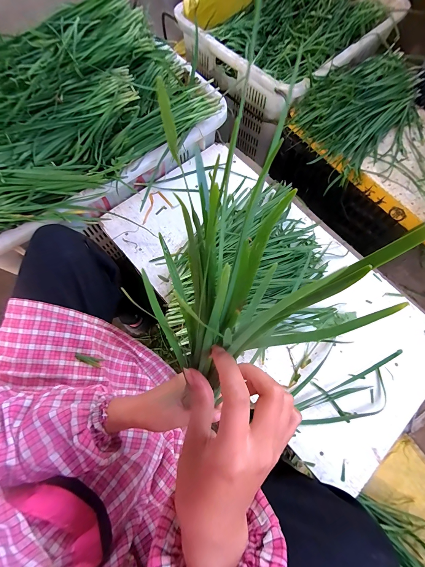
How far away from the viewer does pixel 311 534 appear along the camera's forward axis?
315 mm

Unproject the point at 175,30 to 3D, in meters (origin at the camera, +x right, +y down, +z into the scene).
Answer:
(-0.160, -1.093, 1.091)

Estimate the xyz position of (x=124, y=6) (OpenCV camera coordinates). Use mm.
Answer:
(-201, -635, 581)

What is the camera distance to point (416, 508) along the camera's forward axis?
2.021 feet

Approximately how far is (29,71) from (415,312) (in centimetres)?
94.5

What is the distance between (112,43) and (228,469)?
0.781 m

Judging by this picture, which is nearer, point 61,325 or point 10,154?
point 61,325

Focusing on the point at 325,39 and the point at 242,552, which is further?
the point at 325,39

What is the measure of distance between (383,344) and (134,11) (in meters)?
0.888

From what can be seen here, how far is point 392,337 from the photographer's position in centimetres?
50.1

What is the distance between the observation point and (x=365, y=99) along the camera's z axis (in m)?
0.633

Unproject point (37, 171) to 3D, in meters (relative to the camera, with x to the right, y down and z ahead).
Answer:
(-0.329, -0.212, 0.488)

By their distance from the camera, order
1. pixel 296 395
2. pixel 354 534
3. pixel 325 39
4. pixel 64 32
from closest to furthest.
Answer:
pixel 354 534 < pixel 296 395 < pixel 64 32 < pixel 325 39

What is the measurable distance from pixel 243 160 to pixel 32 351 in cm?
60.6

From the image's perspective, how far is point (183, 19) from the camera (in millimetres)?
697

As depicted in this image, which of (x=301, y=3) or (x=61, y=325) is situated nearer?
(x=61, y=325)

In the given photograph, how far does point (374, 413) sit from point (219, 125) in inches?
26.73

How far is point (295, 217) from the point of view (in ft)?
1.932

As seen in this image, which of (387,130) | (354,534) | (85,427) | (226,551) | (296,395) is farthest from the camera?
(387,130)

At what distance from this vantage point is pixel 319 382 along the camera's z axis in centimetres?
47.5

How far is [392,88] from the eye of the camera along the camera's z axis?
632mm

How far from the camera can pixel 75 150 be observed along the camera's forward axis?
1.783ft

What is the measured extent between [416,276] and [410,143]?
42.4cm
